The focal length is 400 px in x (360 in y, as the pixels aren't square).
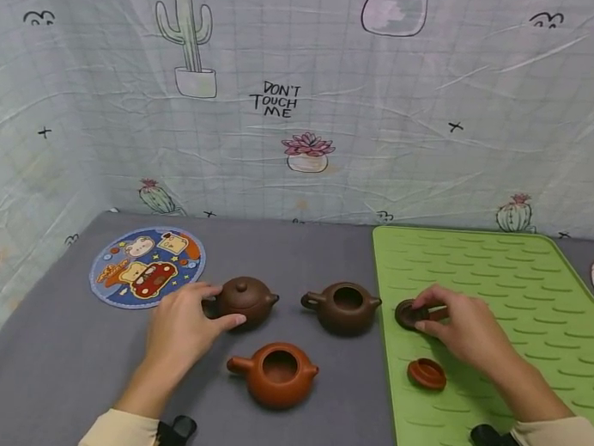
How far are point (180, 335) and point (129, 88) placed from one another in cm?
38.8

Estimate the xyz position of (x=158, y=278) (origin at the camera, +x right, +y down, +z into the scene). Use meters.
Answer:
(-0.219, 0.096, 0.632)

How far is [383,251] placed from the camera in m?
0.68

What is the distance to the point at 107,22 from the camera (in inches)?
19.72

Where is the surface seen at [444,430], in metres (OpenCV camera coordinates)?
(0.165, 0.256, 0.476)

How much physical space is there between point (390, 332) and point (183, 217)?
44.4 centimetres

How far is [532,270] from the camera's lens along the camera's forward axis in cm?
66.0

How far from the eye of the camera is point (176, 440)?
43.1 centimetres

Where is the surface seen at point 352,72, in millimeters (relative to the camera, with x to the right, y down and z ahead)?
(74, -224, 534)

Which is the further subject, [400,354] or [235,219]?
[235,219]

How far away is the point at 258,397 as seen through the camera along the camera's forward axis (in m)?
0.48

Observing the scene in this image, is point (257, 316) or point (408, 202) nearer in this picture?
point (257, 316)

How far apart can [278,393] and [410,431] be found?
0.15m

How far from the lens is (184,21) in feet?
1.63

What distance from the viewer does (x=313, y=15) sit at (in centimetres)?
48.3

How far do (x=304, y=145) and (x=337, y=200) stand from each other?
0.14 metres

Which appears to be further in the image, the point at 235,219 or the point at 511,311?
the point at 235,219

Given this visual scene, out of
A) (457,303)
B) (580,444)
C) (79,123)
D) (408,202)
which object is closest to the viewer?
(580,444)

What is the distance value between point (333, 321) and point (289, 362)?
0.08 m

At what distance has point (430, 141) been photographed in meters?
0.62

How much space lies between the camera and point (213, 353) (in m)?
0.53

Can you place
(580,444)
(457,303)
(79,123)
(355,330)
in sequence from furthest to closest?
(79,123)
(355,330)
(457,303)
(580,444)

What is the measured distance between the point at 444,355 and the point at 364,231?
28.8 cm
